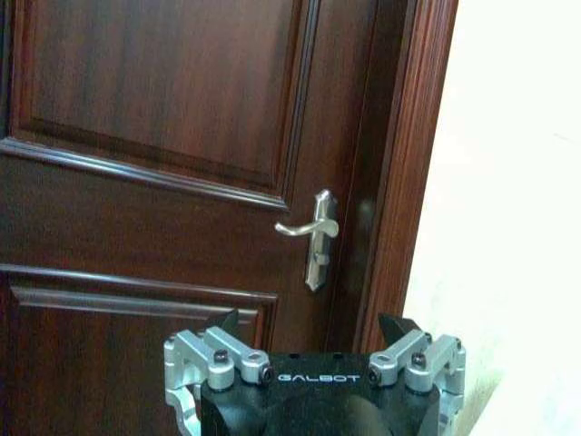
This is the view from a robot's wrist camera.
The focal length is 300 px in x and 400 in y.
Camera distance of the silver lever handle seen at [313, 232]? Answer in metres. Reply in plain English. The estimated depth of the silver lever handle seen at [313, 232] from the camera is 0.499 metres.
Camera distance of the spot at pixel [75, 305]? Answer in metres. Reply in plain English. The estimated depth of the spot at pixel [75, 305] from the camera is 0.447 metres.
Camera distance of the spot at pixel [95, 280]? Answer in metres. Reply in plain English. The estimated depth of the spot at pixel [95, 280] from the camera is 0.450 metres.
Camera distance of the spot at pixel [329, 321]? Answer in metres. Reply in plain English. The estimated depth of the spot at pixel [329, 321] from the camera is 0.561 metres.
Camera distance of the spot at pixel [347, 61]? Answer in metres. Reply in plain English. The estimated depth of the spot at pixel [347, 61] from the camera is 0.522 metres.
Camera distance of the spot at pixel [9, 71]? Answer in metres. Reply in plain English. The estimated depth of the spot at pixel [9, 71] from the camera is 0.391 metres.
